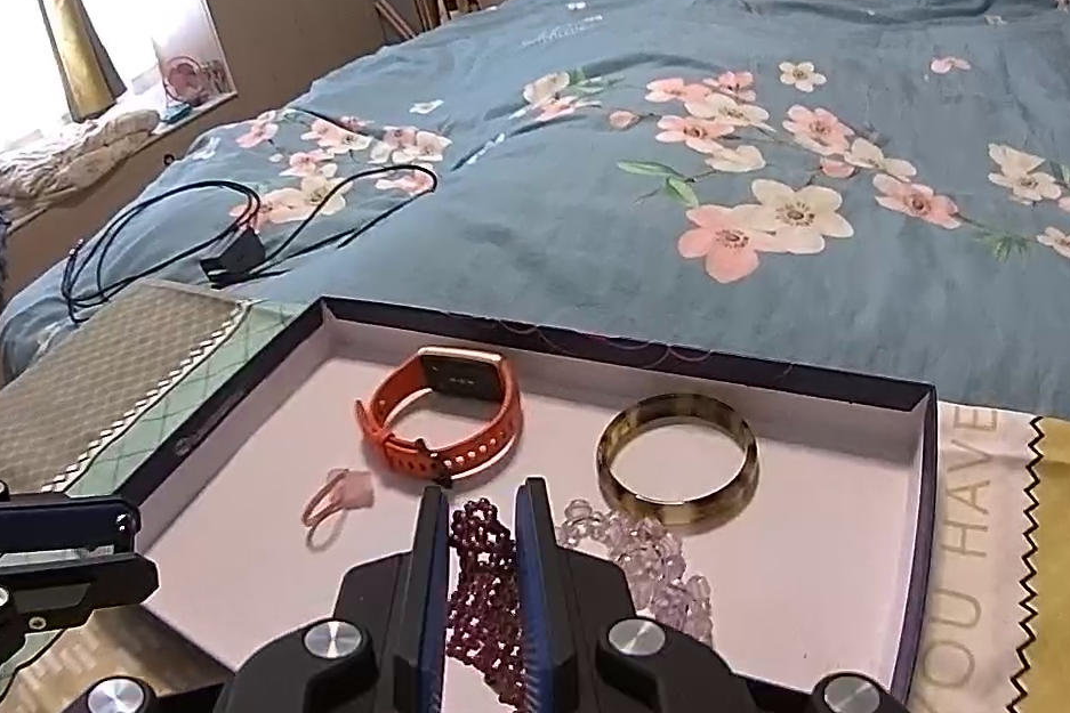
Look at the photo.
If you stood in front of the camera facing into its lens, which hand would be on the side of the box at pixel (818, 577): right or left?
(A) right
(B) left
B
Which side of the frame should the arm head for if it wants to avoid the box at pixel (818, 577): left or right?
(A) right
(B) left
B
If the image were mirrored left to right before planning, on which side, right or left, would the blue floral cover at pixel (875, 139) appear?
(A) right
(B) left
B
